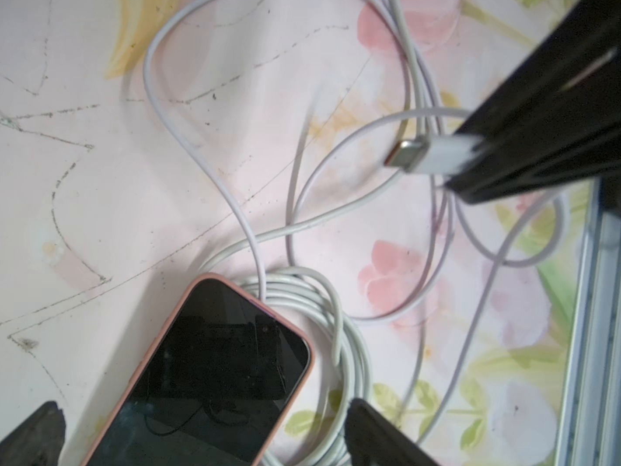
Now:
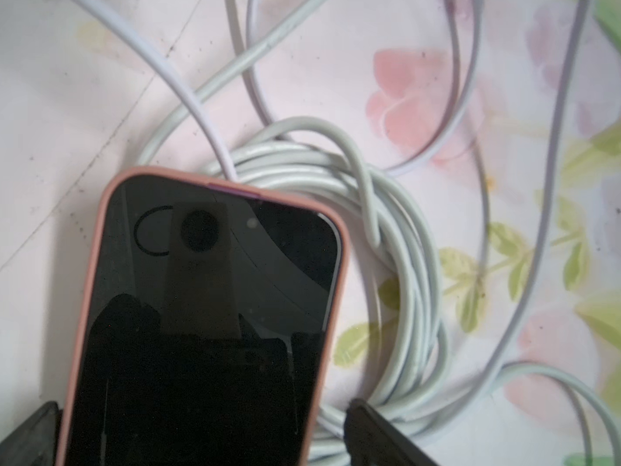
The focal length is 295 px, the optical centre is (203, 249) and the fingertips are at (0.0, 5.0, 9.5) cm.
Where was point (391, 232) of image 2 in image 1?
[347, 361]
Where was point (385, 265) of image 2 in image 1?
[338, 380]
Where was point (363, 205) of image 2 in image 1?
[334, 336]
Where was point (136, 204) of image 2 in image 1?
[207, 294]
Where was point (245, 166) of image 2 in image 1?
[271, 285]
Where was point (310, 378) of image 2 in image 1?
[266, 430]
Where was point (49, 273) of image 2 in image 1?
[137, 302]
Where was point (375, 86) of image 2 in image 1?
[369, 261]
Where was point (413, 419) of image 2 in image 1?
out of view
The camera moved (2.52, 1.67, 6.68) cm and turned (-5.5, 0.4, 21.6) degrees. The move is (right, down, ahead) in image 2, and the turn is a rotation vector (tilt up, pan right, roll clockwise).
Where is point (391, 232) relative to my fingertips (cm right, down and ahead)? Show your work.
Match in image 1: (347, 361)
Lens distortion: small, but non-square pixels can throw off triangulation
Estimated depth ≈ 11.6 cm
Right of the camera = (x − centre x) × depth ÷ focal length = (391 − 203) × 11.6 ÷ 295 = 7.4 cm
Down from the camera = (y − centre y) × depth ÷ focal length = (232 − 249) × 11.6 ÷ 295 = -0.7 cm
Offset = (right, down, depth) − fingertips = (7.4, -0.7, 11.6) − (0.0, 5.0, 9.5) = (7.4, -5.7, 2.1) cm
Between the fingers? no
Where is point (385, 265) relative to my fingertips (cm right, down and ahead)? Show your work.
Match in image 1: (338, 380)
Lens distortion: small, but non-square pixels can throw off triangulation
Estimated depth ≈ 13.2 cm
Right of the camera = (x − centre x) × depth ÷ focal length = (385 − 203) × 13.2 ÷ 295 = 8.1 cm
Down from the camera = (y − centre y) × depth ÷ focal length = (265 − 249) × 13.2 ÷ 295 = 0.7 cm
Offset = (right, down, depth) − fingertips = (8.1, 0.7, 13.2) − (0.0, 5.0, 9.5) = (8.1, -4.3, 3.7) cm
Between the fingers? no
